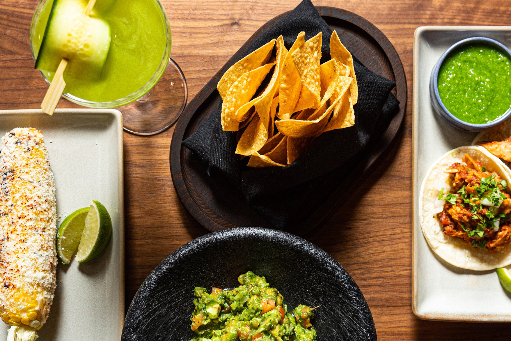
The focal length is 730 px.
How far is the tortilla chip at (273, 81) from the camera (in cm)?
57.7
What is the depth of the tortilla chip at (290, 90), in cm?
58.0
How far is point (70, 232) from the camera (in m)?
0.63
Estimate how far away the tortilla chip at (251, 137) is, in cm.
59.3
